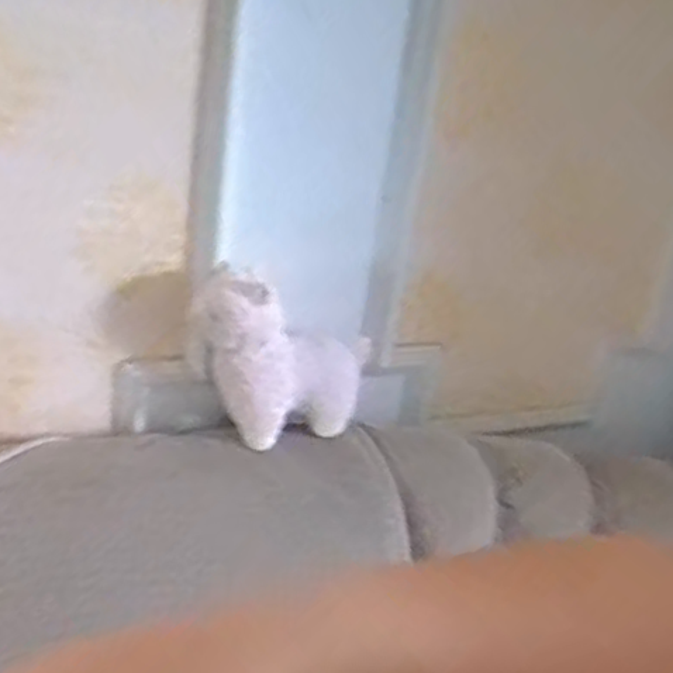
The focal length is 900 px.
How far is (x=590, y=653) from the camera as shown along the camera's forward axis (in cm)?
29.0

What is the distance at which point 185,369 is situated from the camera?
109.5 cm

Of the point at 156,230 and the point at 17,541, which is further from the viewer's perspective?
the point at 156,230

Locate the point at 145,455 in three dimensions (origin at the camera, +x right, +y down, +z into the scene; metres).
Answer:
(-0.214, 0.133, 0.992)

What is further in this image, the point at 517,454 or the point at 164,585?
the point at 517,454

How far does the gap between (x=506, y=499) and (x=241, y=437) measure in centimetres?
33.6

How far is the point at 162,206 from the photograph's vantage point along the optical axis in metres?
1.044

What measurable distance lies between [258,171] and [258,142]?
0.120 ft

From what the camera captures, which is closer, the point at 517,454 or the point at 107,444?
the point at 107,444

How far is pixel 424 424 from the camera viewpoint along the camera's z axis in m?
1.216

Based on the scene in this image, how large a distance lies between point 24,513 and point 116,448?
0.125 meters

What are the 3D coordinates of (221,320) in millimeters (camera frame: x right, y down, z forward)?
(-132, -19, 1025)

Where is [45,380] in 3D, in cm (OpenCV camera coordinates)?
(-34.1, 5.2, 103.4)

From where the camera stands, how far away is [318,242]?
119.4 cm

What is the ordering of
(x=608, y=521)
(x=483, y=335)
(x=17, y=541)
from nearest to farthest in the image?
1. (x=17, y=541)
2. (x=608, y=521)
3. (x=483, y=335)

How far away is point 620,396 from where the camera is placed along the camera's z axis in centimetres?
134.3

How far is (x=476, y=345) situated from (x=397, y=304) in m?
0.144

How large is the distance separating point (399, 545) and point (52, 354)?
0.460 metres

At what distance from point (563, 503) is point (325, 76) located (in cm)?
60.9

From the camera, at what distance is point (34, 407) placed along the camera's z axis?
1033mm

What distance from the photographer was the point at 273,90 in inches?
45.96

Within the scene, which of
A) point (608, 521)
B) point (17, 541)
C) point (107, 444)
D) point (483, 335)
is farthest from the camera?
point (483, 335)

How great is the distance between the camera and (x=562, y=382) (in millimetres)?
1321
